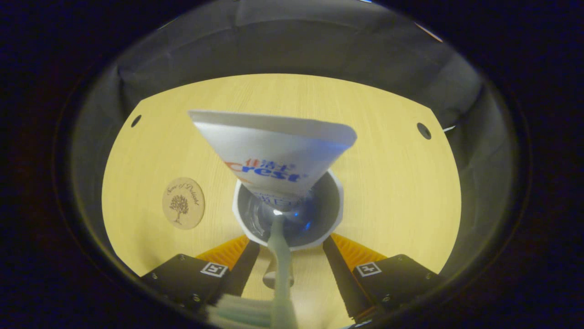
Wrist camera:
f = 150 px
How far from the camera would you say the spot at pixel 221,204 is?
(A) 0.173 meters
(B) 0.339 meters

(A)

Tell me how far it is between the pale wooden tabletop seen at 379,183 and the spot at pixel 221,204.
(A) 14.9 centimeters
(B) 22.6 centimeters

(B)

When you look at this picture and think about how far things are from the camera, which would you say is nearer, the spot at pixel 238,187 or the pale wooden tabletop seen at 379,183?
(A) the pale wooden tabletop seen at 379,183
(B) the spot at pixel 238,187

(B)

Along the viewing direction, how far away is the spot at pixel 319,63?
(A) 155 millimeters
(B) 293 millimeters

(B)

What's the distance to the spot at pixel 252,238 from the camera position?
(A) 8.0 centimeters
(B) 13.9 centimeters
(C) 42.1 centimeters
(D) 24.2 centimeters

(A)

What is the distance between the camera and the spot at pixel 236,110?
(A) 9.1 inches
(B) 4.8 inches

(A)

